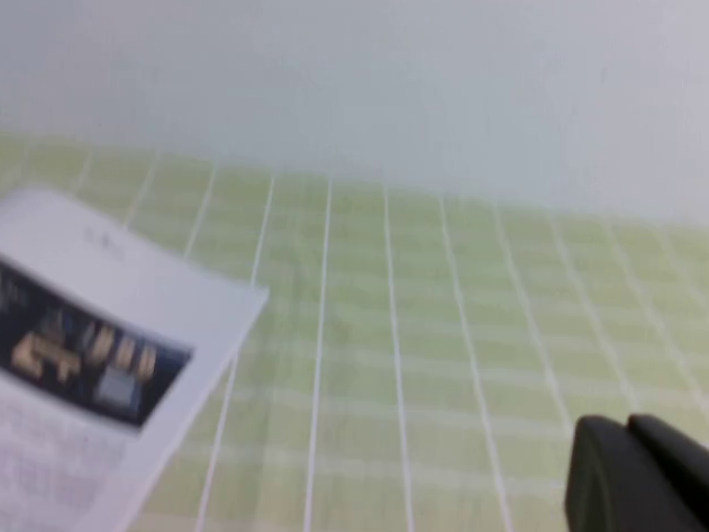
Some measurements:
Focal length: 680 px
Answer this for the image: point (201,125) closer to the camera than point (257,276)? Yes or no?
no
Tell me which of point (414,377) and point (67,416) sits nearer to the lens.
point (67,416)
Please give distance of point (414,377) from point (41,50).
389 millimetres
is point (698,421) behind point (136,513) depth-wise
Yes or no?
yes
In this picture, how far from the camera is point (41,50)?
540 millimetres
